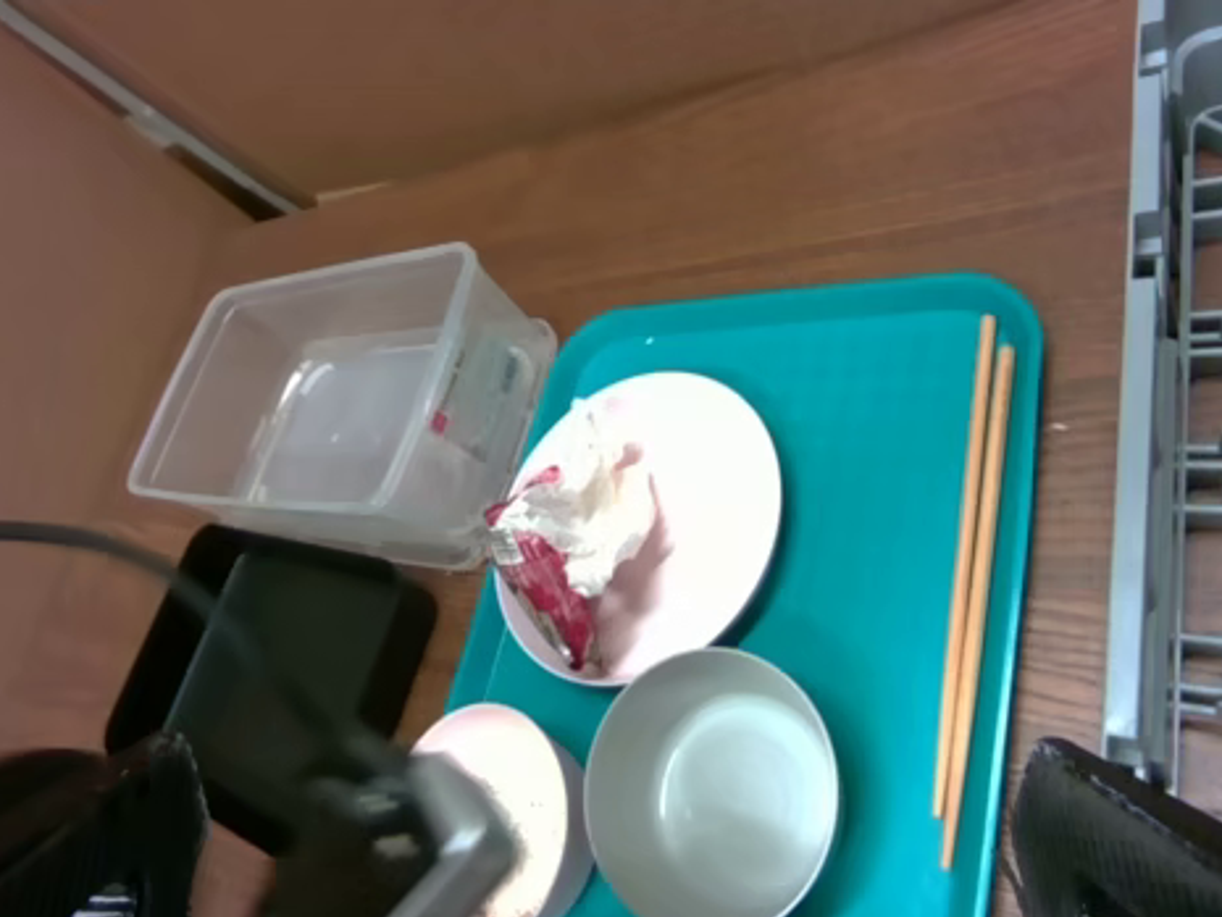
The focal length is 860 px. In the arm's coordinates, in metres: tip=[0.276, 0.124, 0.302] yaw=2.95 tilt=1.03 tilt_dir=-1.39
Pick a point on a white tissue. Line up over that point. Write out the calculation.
White tissue: at (592, 495)
Going straight down, the gripper lands at: (1022, 890)
Offset right in the image ~ -0.178 m
Offset up in the image ~ 0.201 m
Image right, in the arm's axes = (cos(yaw), sin(yaw)) = (cos(2.95), sin(2.95)) = (-0.982, 0.190)
Image up, in the arm's axes = (-sin(yaw), cos(yaw)) = (-0.190, -0.982)
Move = offset right * image right + offset up * image up = -0.178 * (-0.982, 0.190) + 0.201 * (-0.190, -0.982) = (0.137, -0.231) m
Goal = tip + move = (0.276, 0.124) + (0.137, -0.231) = (0.413, -0.107) m
Distance to move = sqrt(0.137**2 + (-0.231)**2) = 0.269 m
Lined up already (within 0.02 m)? 0.269 >= 0.02, so no
